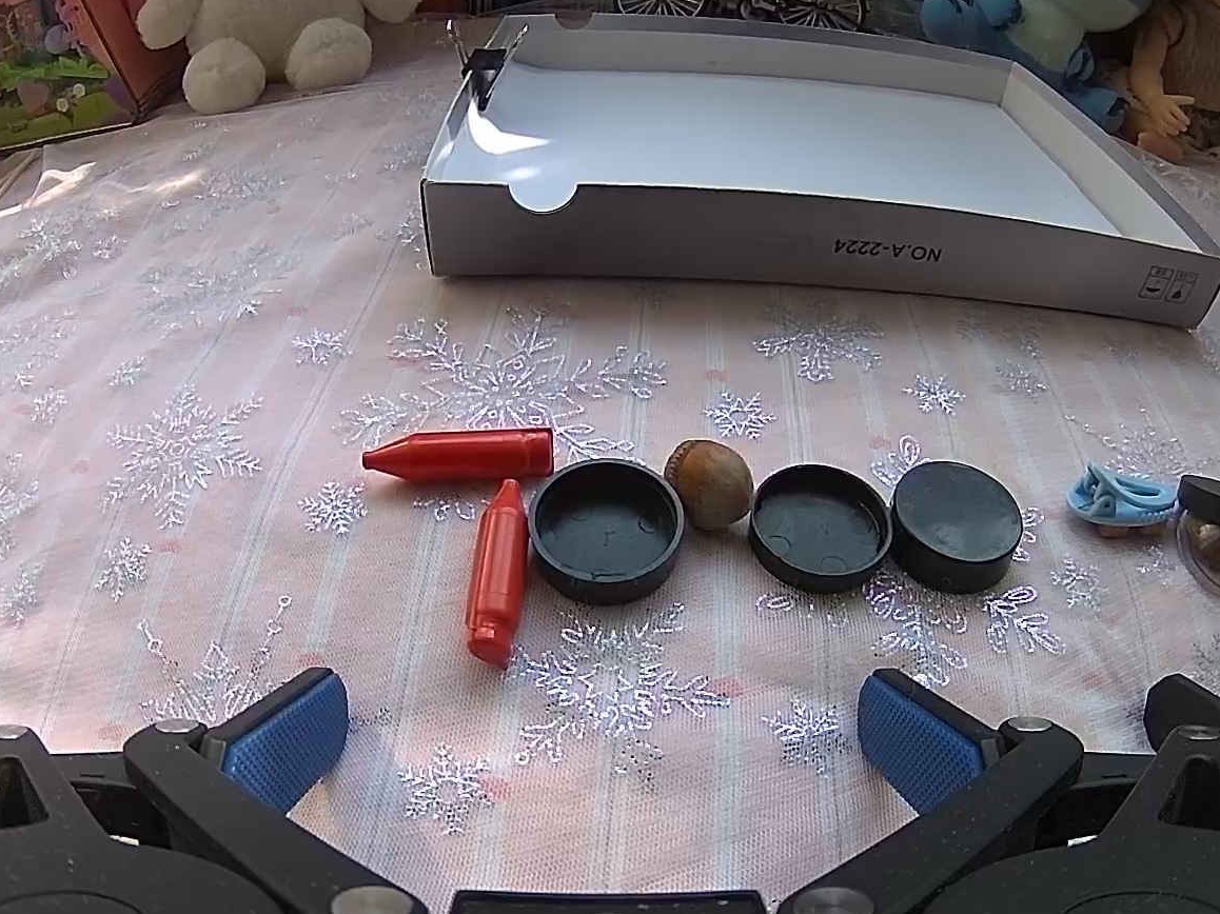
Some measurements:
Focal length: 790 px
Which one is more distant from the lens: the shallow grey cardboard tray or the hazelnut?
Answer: The shallow grey cardboard tray.
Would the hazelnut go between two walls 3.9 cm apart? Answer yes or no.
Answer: Yes.
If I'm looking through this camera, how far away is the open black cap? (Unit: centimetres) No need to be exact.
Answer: 18 cm.
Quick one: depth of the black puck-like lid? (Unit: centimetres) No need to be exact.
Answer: 17 cm.
